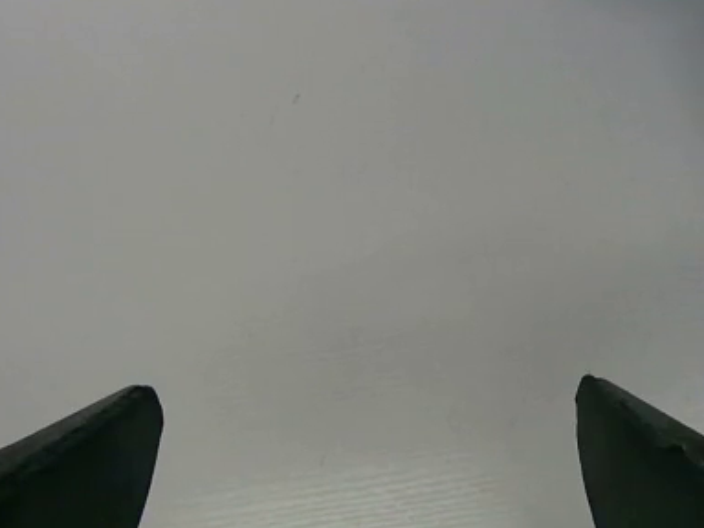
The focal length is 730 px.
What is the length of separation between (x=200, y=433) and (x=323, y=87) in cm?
21.0

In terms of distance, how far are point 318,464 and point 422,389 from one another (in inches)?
2.48

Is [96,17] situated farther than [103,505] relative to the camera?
Yes

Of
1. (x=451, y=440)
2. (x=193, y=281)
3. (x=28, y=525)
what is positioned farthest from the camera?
(x=193, y=281)

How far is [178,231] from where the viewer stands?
433mm

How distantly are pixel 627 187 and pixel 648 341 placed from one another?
78mm

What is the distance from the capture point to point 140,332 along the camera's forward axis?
416 mm

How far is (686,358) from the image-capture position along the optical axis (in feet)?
1.012

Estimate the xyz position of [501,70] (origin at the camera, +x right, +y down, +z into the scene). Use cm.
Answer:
(8.1, -10.5, 39.5)

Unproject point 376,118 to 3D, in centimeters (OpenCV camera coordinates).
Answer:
(1.4, -8.1, 41.2)

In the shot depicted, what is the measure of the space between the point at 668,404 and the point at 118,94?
388 mm

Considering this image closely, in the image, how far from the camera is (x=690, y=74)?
356 mm

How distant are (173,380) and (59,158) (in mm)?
190

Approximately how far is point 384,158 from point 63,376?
224mm

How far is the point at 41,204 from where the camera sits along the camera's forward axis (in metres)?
0.482

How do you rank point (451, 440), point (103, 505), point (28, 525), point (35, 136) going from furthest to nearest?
1. point (35, 136)
2. point (451, 440)
3. point (103, 505)
4. point (28, 525)

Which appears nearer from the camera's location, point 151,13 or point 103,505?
point 103,505

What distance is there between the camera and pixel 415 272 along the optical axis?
36.9cm

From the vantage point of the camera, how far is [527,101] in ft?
1.256

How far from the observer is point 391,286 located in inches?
14.59

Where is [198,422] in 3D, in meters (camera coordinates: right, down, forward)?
(-0.080, 0.083, 0.381)

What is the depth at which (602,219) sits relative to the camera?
34.6 cm

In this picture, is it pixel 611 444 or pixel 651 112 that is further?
pixel 651 112
